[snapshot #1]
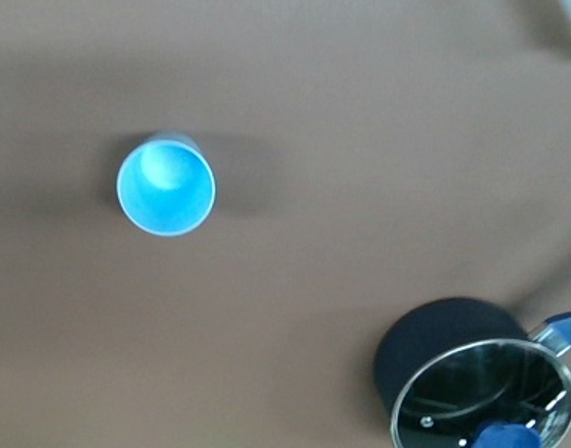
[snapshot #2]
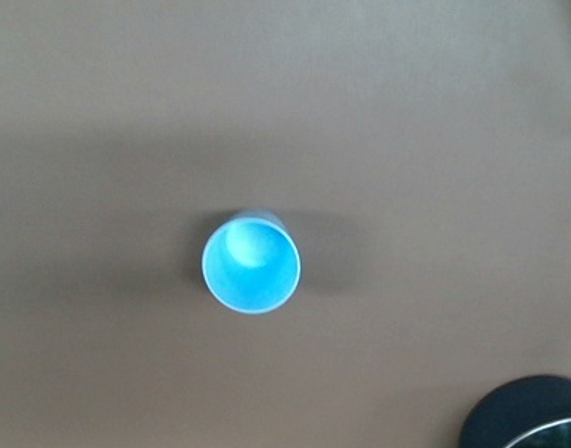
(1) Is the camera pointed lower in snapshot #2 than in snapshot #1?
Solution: no
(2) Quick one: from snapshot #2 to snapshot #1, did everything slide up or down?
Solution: up
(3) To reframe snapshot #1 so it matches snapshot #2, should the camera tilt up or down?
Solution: up
